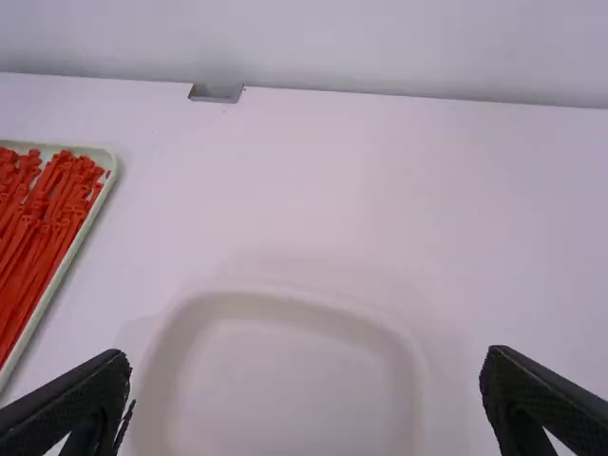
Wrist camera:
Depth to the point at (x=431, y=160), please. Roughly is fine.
Around 37cm
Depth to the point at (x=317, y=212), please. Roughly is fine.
Around 35cm
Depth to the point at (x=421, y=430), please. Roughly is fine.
Around 22cm
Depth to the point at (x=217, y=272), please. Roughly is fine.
Around 33cm
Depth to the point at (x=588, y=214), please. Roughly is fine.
Around 33cm
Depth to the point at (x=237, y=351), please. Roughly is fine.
Around 29cm
